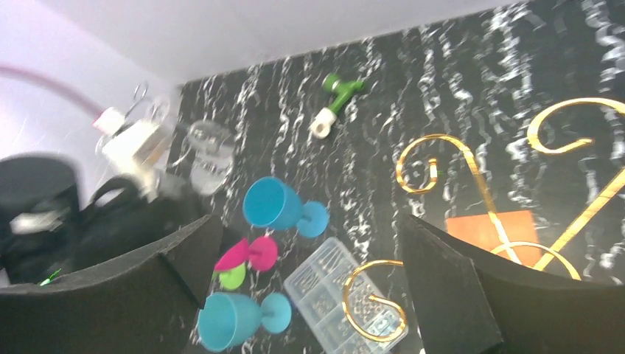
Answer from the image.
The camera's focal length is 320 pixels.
As a shutter curtain closes across the frame starting from the right, which is hidden last, the golden hook at (402, 315) or the blue cup at (244, 317)? -> the blue cup
If I poke the left side of the blue cup at (244, 317), as seen in the image, does it move closer to the golden hook at (402, 315)? -> yes
